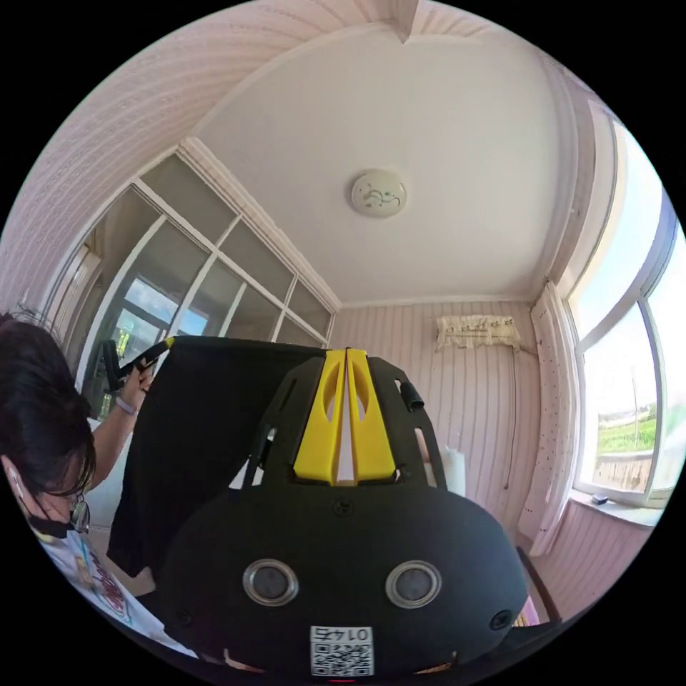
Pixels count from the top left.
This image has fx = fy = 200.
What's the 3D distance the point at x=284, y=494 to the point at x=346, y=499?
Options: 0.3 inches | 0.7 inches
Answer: 0.7 inches
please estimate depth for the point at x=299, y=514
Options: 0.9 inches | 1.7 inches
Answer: 1.7 inches
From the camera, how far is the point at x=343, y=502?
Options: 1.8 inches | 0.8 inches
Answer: 1.8 inches
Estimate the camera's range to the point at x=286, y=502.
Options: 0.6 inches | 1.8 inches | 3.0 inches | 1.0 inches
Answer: 1.8 inches
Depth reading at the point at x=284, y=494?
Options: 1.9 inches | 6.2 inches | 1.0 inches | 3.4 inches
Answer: 1.9 inches
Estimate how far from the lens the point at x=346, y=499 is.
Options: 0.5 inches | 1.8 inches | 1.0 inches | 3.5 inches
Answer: 1.8 inches
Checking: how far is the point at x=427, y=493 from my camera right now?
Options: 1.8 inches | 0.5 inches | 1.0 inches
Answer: 1.8 inches
